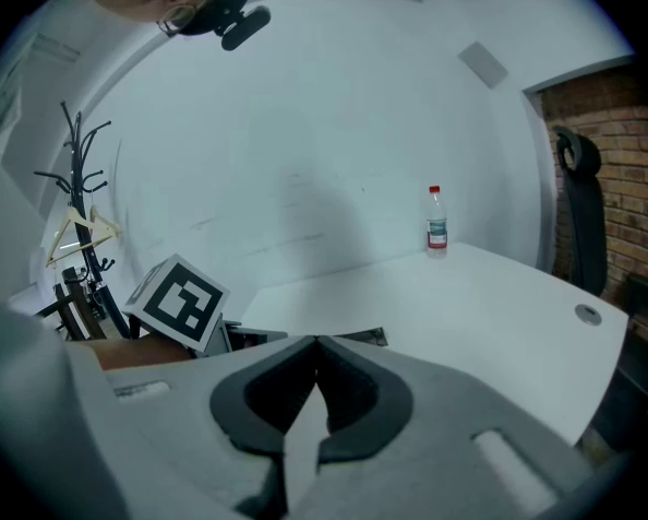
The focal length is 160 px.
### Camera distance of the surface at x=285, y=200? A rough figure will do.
50 cm

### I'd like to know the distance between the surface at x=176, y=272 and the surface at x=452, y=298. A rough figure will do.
45 cm

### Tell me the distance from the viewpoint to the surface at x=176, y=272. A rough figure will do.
11 cm

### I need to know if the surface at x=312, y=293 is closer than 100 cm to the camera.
Yes

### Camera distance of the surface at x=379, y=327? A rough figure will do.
29 cm

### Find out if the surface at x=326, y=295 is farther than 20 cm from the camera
Yes

